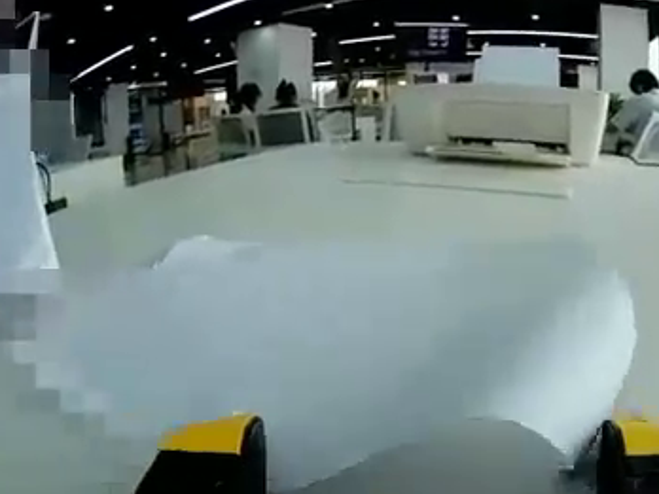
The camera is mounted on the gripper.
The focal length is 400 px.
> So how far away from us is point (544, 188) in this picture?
About 17.6 in from the camera.
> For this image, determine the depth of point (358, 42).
225.2 in, roughly.
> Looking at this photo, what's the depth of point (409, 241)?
Maybe 11.6 in.
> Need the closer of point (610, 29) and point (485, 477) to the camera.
Point (485, 477), by the look of it.
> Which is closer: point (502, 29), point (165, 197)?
Going with point (165, 197).
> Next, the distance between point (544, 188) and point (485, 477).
That's roughly 17.4 in.
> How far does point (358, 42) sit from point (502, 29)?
88.3 in
